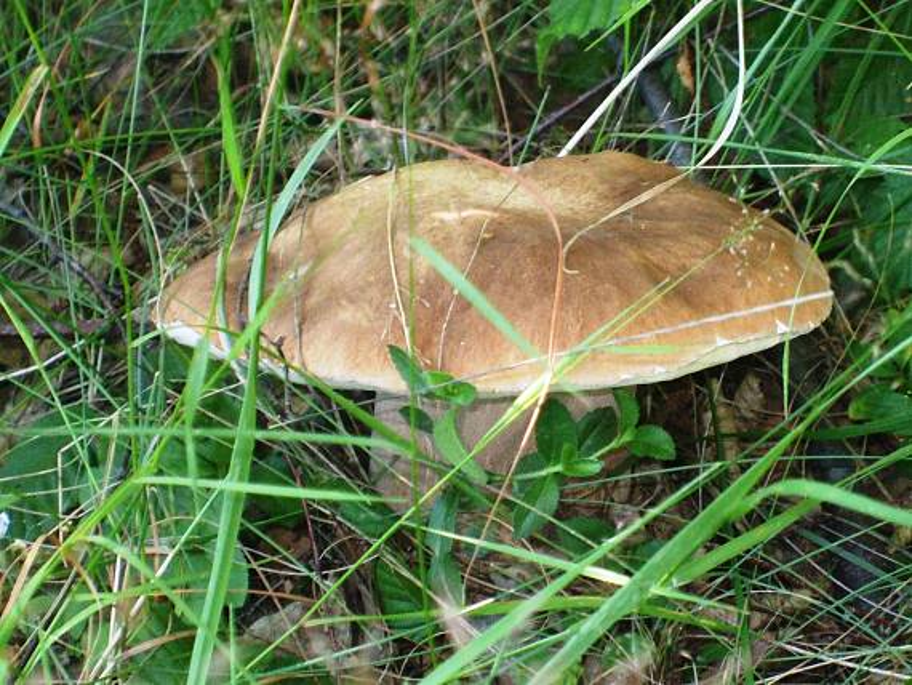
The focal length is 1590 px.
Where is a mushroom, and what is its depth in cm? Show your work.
Position in the image: (503, 244)
Endpoints: (162, 301), (824, 272)
Apparent span = √((824 − 162)² + (301 − 272)²) = 663 px
Physical span ≈ 16.8 cm
Depth = focal length × physical span / apparent span = 1590 × 16.8 / 663 = 40.3 cm
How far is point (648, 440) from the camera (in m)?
0.417
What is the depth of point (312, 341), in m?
0.397
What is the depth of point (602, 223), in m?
0.420
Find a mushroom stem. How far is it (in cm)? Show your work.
Position in the image: (469, 432)
Endpoints: (373, 458), (613, 400)
Apparent span = √((613 − 373)² + (458 − 400)²) = 247 px
Physical span ≈ 7.1 cm
Depth = focal length × physical span / apparent span = 1590 × 7.1 / 247 = 45.7 cm
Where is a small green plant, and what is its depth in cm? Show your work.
Position in the image: (578, 453)
Endpoints: (514, 496), (639, 413)
Apparent span = √((639 − 514)² + (496 − 413)²) = 150 px
Physical span ≈ 3.9 cm
Depth = focal length × physical span / apparent span = 1590 × 3.9 / 150 = 41.3 cm
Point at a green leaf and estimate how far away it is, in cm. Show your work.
Position in the image: (533, 496)
Endpoints: (527, 536), (540, 455)
Apparent span = √((540 − 527)² + (536 − 455)²) = 82 px
Physical span ≈ 2.1 cm
Depth = focal length × physical span / apparent span = 1590 × 2.1 / 82 = 40.7 cm
